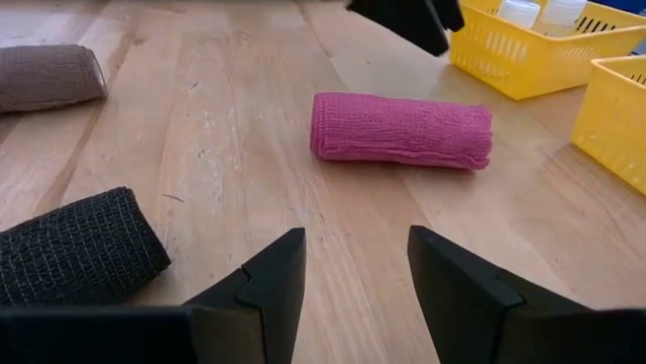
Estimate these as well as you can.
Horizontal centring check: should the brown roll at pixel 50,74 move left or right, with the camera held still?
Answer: right
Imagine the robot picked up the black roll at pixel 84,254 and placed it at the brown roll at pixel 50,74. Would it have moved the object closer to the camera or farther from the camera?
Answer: farther
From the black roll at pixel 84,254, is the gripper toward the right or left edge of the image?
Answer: right
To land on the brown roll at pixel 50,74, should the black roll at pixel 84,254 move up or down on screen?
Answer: up
